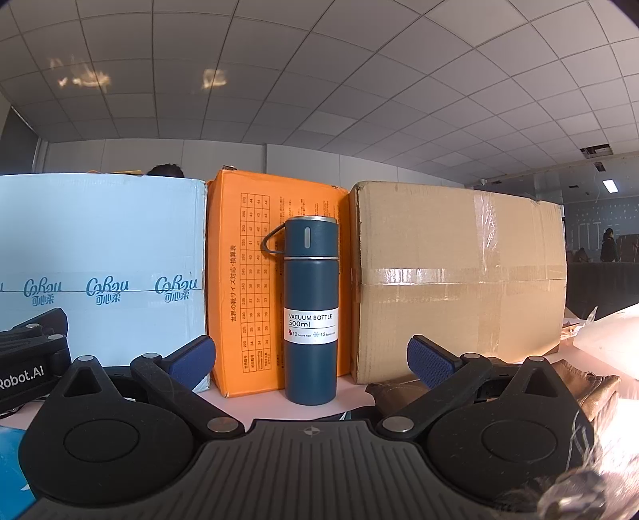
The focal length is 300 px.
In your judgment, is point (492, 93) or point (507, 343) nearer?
point (507, 343)

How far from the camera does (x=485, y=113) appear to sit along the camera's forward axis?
270.8 centimetres

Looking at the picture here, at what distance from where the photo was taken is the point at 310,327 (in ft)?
1.10

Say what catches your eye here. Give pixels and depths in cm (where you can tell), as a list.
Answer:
- orange box (248, 280): 36.7 cm
- white plastic bag (611, 336)
- dark blue vacuum bottle (312, 312): 33.7 cm
- pale blue carton (100, 272): 28.6 cm
- brown garment (587, 392)
- taped brown cardboard box (459, 280): 39.4 cm

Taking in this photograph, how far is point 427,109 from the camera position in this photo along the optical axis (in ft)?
9.53

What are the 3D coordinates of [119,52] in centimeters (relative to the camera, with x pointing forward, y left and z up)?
(164.5, 162.0, 182.0)

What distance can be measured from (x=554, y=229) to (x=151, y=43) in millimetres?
2762

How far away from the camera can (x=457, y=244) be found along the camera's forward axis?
395 mm

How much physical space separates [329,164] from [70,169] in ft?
12.90

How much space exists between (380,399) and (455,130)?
13.202 ft

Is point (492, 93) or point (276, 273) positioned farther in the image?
point (492, 93)

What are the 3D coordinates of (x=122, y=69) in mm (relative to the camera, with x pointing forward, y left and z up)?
(1885, 1733, 1817)

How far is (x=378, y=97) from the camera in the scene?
2.78 meters

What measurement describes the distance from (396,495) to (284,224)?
0.34 meters

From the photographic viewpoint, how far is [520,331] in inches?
15.85

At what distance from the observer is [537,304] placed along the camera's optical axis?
40.3cm

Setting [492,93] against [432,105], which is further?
[432,105]

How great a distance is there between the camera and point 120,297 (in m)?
0.30
